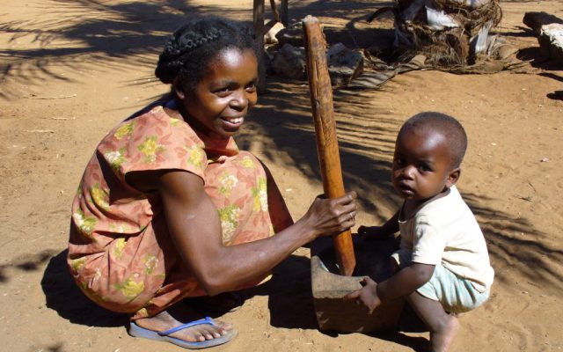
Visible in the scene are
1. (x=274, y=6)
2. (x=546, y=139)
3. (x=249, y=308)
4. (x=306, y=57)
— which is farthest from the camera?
(x=274, y=6)

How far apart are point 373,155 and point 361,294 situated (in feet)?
6.77

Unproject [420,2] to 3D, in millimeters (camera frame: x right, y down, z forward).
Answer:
(1554, -1936, 6988)

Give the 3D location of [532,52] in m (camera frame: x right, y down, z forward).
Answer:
(2.89, -1.42, 7.21)

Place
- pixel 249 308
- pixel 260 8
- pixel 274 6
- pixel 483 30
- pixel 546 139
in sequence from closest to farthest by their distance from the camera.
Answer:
1. pixel 249 308
2. pixel 546 139
3. pixel 260 8
4. pixel 483 30
5. pixel 274 6

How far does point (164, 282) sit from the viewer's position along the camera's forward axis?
2572mm

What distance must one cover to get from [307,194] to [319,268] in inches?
52.9

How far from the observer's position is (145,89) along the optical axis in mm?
6133

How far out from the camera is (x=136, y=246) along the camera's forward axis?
2518mm

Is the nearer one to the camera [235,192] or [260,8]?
[235,192]

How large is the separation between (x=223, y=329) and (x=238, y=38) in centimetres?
121

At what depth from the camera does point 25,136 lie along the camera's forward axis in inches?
197

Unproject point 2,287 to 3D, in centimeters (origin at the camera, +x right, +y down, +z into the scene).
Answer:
(-136, 54, 306)

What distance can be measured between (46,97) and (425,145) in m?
4.66

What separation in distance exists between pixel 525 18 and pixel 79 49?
5.73 meters

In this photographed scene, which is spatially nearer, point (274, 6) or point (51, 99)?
point (51, 99)

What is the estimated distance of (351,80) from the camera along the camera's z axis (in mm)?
6250

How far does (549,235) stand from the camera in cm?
327

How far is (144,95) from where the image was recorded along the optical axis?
595 centimetres

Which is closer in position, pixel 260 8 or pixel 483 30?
pixel 260 8

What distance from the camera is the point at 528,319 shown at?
2.64 metres

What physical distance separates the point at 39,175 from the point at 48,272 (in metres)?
1.29

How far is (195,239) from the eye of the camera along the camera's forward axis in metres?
2.27
